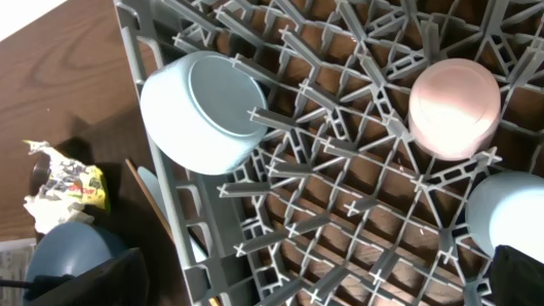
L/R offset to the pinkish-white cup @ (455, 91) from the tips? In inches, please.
right 3.4
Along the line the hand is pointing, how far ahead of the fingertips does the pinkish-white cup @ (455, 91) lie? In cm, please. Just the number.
14.4
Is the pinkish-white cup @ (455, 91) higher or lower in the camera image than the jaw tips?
higher
